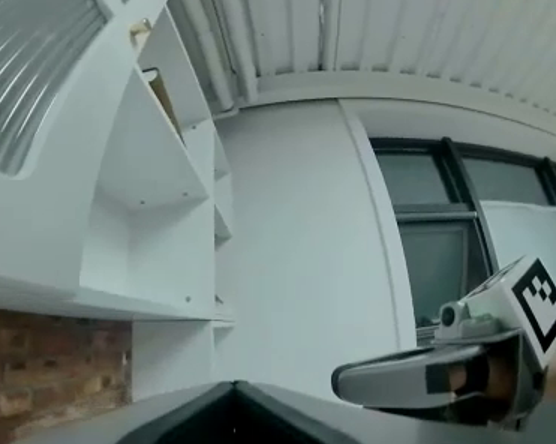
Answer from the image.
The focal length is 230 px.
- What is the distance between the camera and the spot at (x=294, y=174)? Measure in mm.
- 1372 mm.
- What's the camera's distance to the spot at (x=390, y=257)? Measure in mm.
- 1157 mm.
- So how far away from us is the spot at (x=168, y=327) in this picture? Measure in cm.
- 45.2 cm.
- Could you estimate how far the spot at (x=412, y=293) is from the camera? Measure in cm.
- 154.7 cm.
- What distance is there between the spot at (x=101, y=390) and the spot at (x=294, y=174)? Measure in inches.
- 52.8 in.
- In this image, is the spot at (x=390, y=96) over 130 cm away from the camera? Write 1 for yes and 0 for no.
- 1
